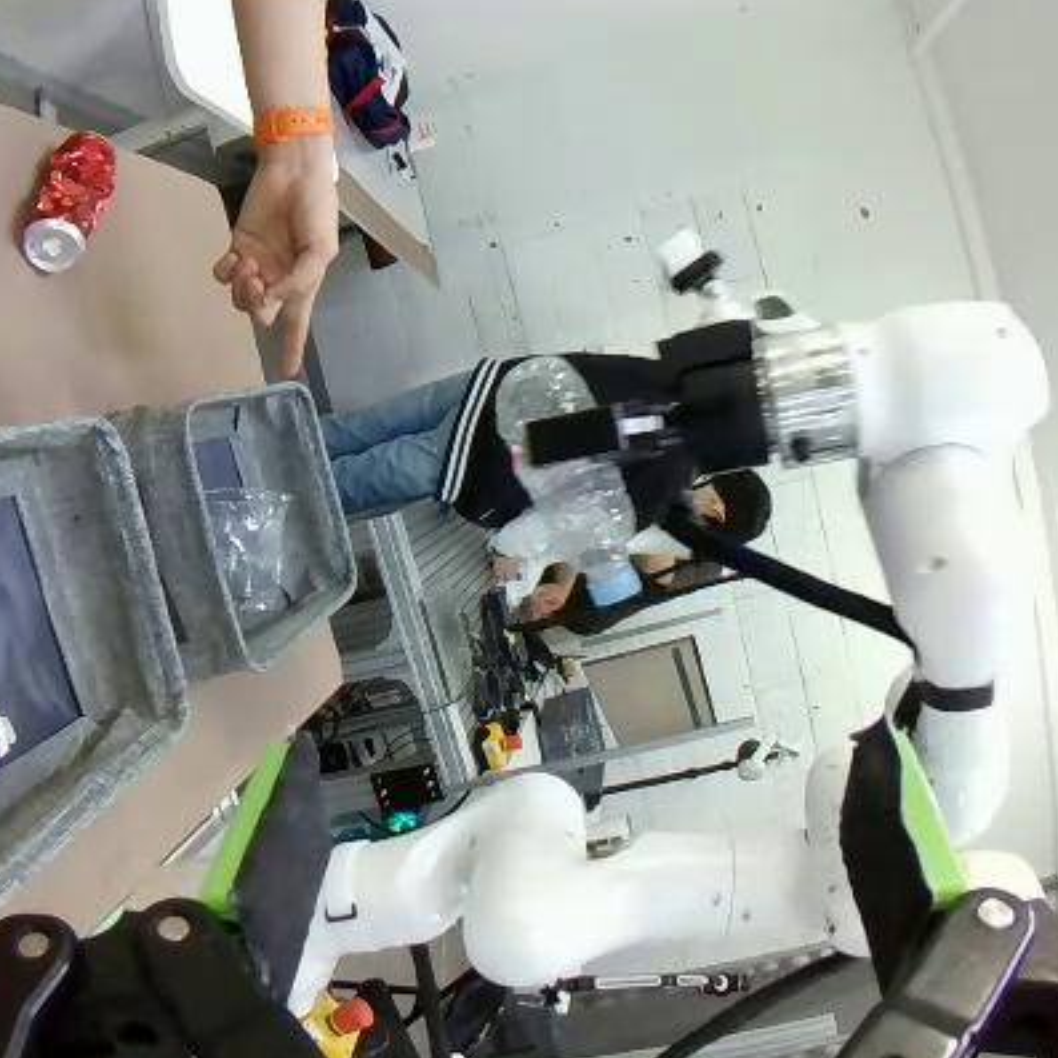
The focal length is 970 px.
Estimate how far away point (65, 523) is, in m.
0.616
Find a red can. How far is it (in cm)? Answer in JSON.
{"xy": [75, 195], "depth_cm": 67.5}
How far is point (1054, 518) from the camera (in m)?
3.241
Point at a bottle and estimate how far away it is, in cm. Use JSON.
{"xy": [584, 507], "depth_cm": 59.8}
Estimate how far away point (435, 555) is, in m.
2.236
